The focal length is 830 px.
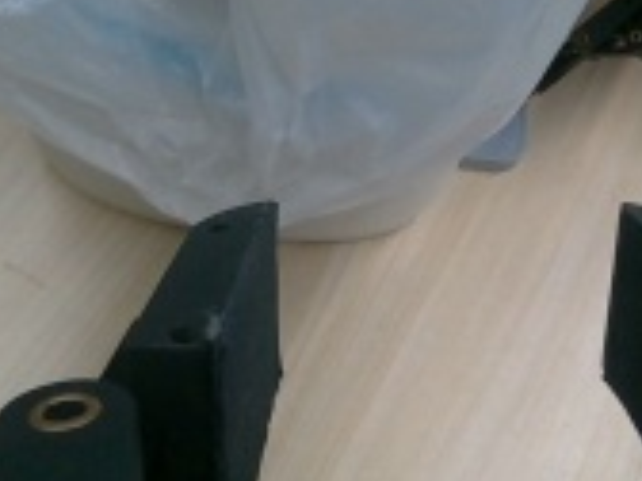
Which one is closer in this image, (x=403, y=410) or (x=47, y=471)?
(x=47, y=471)

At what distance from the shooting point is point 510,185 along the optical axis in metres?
0.366

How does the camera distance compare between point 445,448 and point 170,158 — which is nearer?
point 170,158

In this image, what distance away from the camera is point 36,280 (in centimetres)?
32.4

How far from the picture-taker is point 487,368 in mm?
327

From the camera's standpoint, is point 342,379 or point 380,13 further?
point 342,379

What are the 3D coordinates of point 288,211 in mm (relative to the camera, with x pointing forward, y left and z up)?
(232, 9, 8)

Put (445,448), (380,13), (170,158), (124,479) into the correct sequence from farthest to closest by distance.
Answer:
(445,448) > (170,158) > (380,13) > (124,479)

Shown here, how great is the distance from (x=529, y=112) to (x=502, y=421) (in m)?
0.149

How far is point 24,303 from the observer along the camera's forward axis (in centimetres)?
32.0

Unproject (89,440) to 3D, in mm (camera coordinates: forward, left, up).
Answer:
(65, 17, -15)

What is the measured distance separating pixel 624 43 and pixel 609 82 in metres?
0.067

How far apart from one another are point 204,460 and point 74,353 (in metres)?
0.252

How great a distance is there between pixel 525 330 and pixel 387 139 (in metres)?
0.158

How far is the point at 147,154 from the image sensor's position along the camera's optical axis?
216 millimetres

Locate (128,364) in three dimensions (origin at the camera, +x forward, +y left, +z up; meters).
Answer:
(0.073, 0.016, -0.011)

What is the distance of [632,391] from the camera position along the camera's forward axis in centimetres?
9.6

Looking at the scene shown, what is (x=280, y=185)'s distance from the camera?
21.7 centimetres

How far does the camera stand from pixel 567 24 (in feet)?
0.679

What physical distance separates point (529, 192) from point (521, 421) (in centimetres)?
10.3

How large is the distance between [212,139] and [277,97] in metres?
0.033

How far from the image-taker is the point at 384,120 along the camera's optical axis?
0.658ft

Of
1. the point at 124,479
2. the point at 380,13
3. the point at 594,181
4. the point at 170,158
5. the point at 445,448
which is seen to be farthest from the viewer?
the point at 594,181
